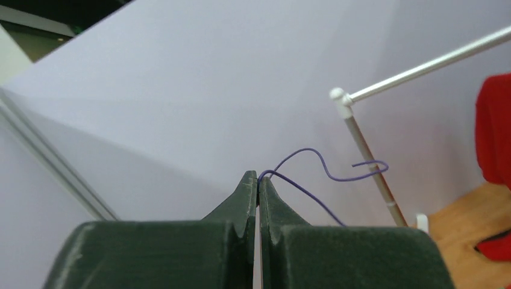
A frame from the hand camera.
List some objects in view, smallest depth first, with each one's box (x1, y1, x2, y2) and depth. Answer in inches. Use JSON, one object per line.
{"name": "white metal rack", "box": [330, 26, 511, 232], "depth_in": 20.1}
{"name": "red cloth", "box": [475, 73, 511, 188], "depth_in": 22.7}

